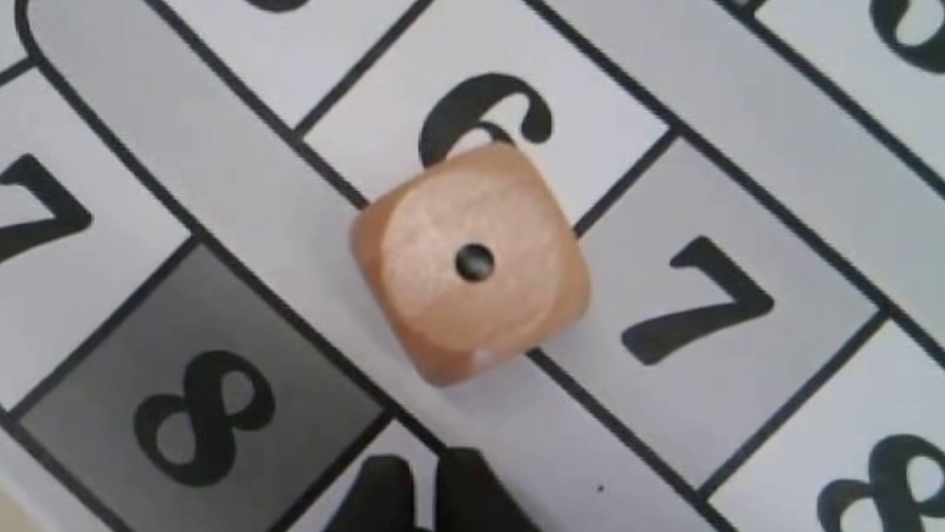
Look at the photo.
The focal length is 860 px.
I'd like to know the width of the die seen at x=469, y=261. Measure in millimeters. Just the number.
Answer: 28
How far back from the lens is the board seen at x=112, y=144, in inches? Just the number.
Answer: 6
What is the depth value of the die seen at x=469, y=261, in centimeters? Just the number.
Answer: 12
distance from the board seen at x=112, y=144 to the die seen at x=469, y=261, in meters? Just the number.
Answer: 0.07
